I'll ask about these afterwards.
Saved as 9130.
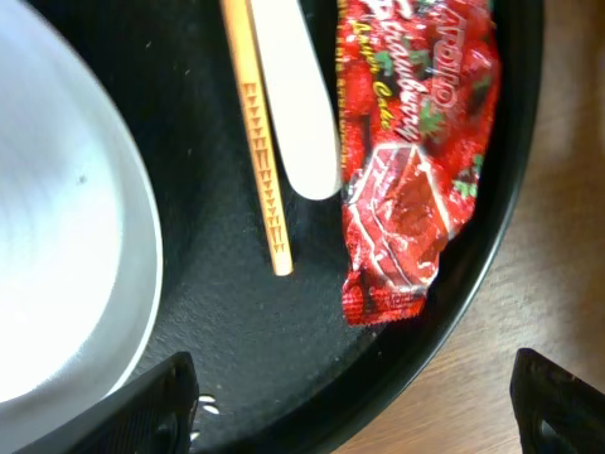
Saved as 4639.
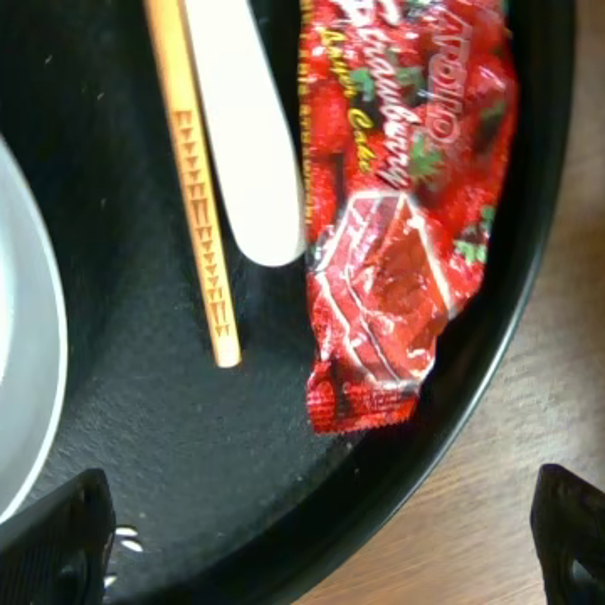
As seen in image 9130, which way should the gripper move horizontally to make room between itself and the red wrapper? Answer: left
